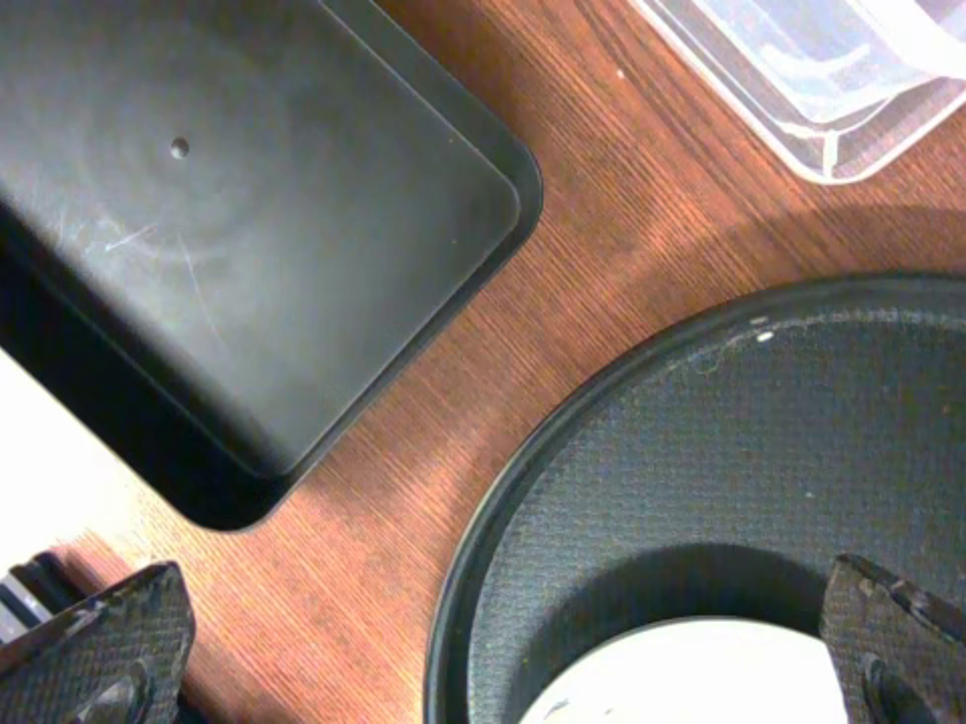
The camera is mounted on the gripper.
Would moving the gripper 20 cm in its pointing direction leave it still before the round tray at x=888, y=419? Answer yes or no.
no
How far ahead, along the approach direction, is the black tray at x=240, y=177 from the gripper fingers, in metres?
Around 0.205 m forward.
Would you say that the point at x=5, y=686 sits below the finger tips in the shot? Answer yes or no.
Yes.
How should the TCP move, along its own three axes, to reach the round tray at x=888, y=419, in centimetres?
Go 15.3 cm to the right, 6.4 cm down and 15.7 cm forward.
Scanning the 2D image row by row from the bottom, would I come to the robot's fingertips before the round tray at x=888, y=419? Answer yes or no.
Yes.
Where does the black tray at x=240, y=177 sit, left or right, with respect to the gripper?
Confirmed: left.
